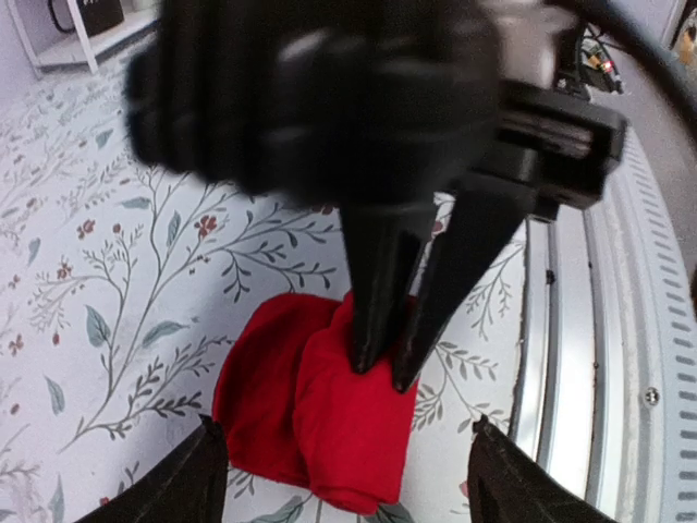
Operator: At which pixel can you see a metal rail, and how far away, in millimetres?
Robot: (566, 328), 166 mm
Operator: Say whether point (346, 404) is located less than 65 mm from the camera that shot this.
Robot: No
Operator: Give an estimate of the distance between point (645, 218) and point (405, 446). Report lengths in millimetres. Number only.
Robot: 240
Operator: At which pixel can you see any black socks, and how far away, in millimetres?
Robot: Black socks not visible
